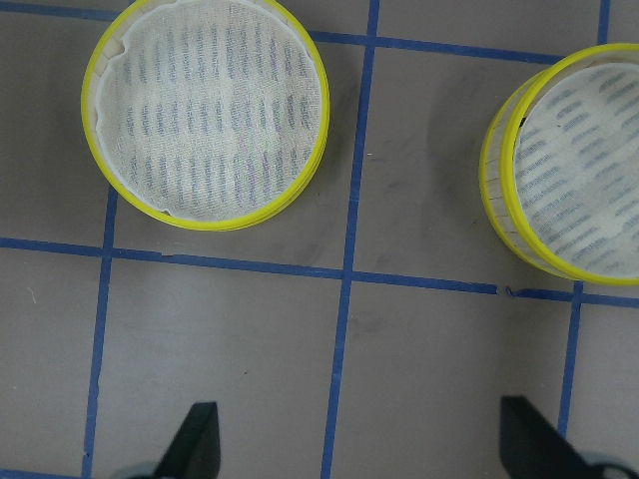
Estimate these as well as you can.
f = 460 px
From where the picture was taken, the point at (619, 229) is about 45.5 cm away.
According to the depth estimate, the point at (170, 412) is 47.2 cm from the camera.
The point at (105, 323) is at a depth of 47.0 cm.
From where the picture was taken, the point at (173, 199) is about 44.0 cm away.
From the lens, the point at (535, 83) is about 41.3 cm away.
